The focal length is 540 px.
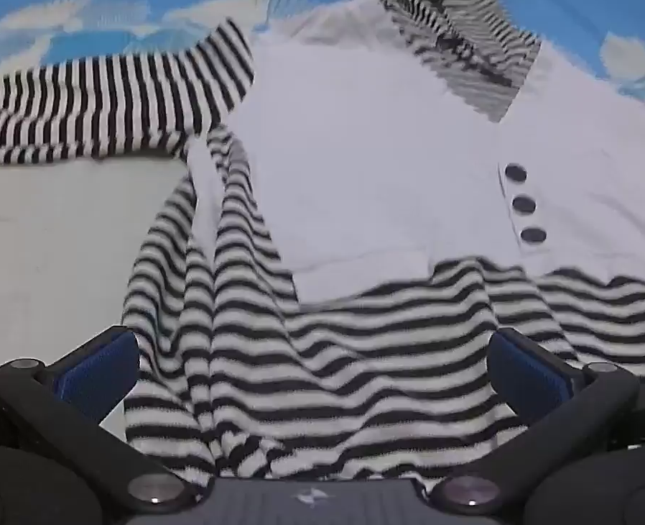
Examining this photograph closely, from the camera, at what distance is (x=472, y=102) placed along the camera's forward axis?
519 mm

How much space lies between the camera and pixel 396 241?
1.229 ft

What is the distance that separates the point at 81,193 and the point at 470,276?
31.5cm

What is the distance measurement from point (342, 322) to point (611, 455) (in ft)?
0.861

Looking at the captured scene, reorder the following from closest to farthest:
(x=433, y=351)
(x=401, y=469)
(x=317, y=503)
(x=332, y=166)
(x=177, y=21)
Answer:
(x=317, y=503) < (x=401, y=469) < (x=433, y=351) < (x=332, y=166) < (x=177, y=21)

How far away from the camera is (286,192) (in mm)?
410

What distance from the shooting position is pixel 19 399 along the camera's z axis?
79 millimetres

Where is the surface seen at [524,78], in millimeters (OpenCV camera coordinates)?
(236, -208, 561)

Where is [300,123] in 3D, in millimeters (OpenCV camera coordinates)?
(-20, -126, 476)

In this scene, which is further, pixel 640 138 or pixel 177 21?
pixel 177 21

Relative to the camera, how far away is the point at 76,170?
1.428ft

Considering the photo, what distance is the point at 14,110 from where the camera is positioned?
47.8 centimetres

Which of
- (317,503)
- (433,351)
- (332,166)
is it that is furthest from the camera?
(332,166)

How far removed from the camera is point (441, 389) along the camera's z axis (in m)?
0.294

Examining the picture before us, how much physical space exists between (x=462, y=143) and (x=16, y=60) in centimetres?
55.6

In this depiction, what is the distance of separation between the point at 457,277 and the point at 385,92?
25.6 centimetres

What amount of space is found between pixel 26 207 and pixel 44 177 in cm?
4.1

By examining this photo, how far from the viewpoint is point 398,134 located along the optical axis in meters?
0.474

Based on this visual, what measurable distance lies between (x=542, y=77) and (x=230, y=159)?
389 millimetres

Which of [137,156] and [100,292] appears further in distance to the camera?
[137,156]

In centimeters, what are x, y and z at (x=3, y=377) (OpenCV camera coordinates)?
(-5.8, 2.3, 8.5)

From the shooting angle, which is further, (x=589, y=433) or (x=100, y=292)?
(x=100, y=292)

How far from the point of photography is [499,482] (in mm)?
64
